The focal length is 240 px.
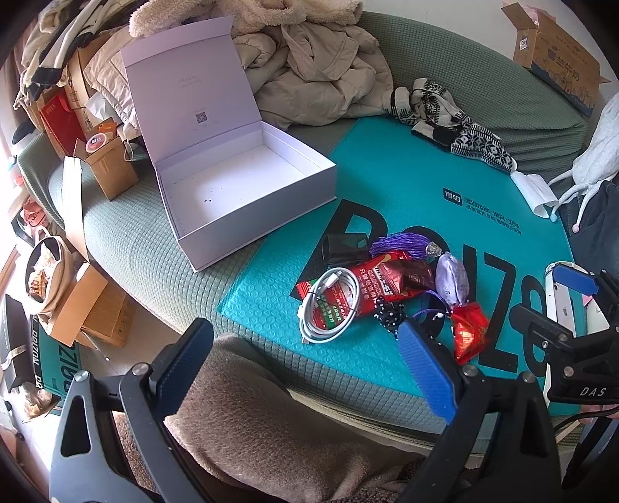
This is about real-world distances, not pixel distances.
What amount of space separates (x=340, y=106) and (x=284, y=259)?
0.505 metres

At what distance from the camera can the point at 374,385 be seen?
24.4 centimetres

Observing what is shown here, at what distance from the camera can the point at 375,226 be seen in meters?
0.385

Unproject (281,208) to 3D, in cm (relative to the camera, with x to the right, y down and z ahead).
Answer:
(-3.7, -6.3, 35.2)

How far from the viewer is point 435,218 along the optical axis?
39.9 cm

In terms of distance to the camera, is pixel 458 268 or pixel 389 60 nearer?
pixel 458 268

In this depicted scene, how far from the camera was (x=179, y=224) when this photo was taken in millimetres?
381

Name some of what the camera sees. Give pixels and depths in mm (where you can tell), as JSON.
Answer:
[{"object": "cable", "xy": [329, 306]}, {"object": "white box", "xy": [248, 182], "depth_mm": 448}]

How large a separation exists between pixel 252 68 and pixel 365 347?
2.110 feet

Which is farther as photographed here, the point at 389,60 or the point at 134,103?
the point at 389,60

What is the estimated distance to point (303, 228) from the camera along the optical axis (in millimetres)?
378

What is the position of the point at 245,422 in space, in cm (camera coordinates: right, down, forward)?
(-5.9, 16.4, 18.0)

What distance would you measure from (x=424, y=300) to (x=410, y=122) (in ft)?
1.961

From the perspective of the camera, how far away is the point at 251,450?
16.1 cm

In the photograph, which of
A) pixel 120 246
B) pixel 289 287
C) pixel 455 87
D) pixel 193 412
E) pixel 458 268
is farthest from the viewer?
pixel 455 87

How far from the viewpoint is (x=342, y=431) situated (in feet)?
0.737

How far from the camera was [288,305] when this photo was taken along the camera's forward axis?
30.0 centimetres

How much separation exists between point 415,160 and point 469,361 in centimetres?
46.6
